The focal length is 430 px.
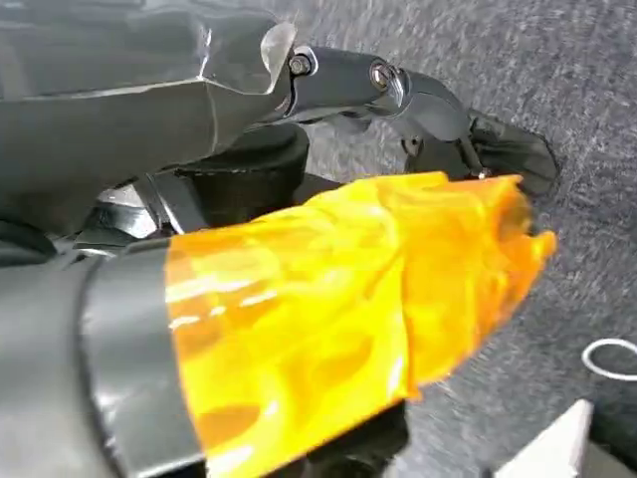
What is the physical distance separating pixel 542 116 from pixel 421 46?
148 millimetres

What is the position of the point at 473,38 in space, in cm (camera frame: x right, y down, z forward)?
(15.3, -19.8, 41.6)

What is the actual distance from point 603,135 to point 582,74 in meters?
0.057

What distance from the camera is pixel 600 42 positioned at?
0.347 metres

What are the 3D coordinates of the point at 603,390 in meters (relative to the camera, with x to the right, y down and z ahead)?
(0.293, 0.156, 0.422)

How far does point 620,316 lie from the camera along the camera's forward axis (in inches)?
15.49

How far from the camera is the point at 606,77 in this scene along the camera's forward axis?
0.350 m

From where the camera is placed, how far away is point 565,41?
1.192 ft

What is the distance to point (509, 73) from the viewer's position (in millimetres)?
402

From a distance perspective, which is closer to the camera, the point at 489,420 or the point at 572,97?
the point at 572,97

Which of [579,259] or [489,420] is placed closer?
[579,259]

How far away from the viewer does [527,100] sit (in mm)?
398

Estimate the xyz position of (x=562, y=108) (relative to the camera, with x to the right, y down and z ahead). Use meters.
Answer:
(0.223, -0.119, 0.379)

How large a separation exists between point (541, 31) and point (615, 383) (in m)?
0.349

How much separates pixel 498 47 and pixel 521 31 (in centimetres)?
2.4

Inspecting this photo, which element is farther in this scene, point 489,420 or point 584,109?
point 489,420

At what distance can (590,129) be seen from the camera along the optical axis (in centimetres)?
36.9

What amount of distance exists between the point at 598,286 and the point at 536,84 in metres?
0.202

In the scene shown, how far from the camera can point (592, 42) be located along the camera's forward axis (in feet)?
1.149

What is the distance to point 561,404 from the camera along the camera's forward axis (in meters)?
0.458
